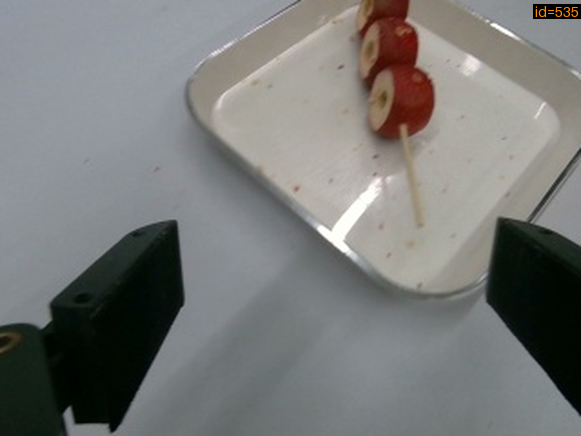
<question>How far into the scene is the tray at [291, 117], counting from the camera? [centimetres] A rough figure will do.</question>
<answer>19 cm</answer>
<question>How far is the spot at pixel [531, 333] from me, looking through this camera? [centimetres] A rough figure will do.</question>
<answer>8 cm</answer>
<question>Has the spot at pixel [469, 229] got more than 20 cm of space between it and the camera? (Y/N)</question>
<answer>N</answer>
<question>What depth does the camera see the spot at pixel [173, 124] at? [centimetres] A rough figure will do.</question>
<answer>19 cm</answer>
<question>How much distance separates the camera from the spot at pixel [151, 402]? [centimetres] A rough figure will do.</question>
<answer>13 cm</answer>
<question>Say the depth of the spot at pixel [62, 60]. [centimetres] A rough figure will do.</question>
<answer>20 cm</answer>
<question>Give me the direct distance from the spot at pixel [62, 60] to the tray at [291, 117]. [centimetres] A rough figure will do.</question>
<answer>12 cm</answer>
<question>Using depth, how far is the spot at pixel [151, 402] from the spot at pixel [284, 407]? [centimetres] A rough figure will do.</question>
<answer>4 cm</answer>
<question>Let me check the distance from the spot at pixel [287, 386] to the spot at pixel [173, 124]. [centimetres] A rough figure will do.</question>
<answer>13 cm</answer>
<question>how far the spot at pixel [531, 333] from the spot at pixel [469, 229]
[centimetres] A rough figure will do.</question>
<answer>9 cm</answer>
